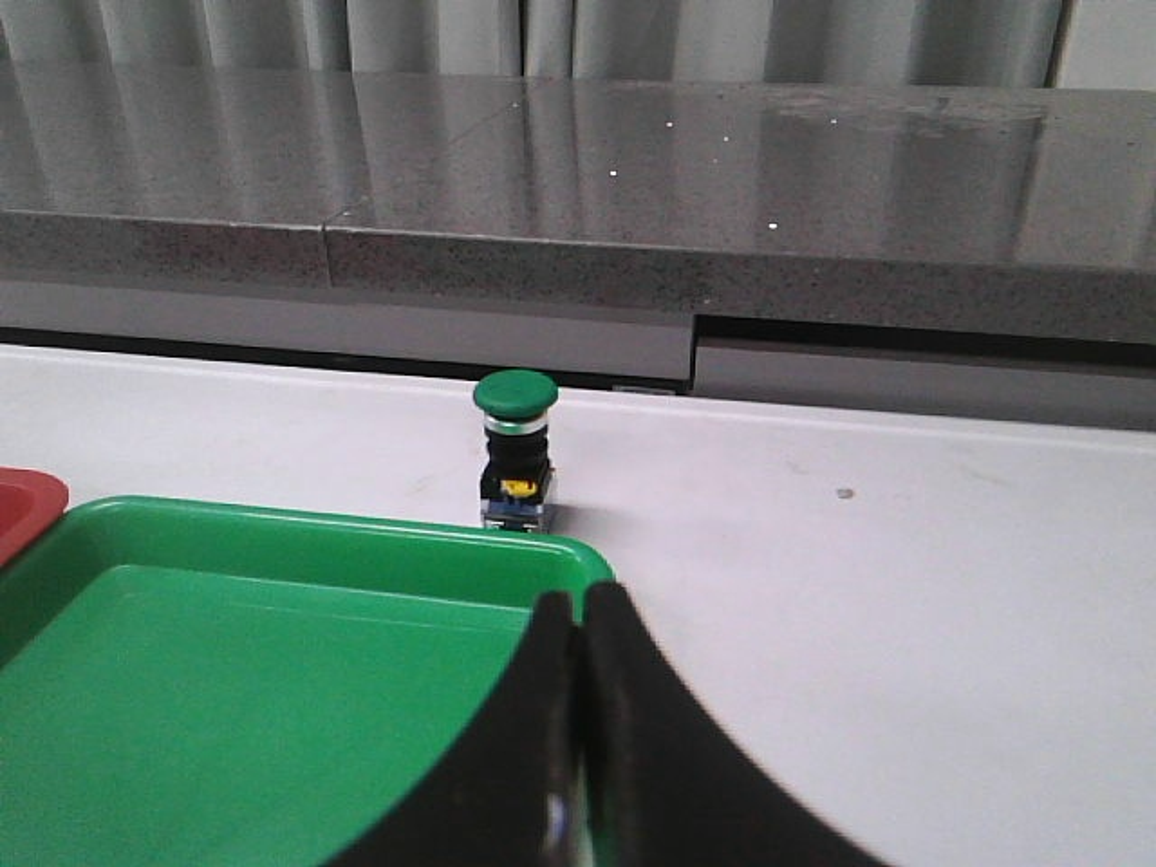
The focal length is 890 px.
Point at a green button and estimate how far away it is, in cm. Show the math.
Location: (515, 396)
Edge pixels: (474, 395), (557, 395)
Span in the image = 557 - 474 = 83 px
Physical span ≈ 3.7 cm
Distance from the camera = focal length · physical span / span in the image = 890 · 3.7 / 83 = 39.7 cm
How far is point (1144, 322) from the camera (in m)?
0.47
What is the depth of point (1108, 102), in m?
0.90
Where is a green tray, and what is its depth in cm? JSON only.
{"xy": [235, 681], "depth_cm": 34.5}
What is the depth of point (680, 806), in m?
0.07
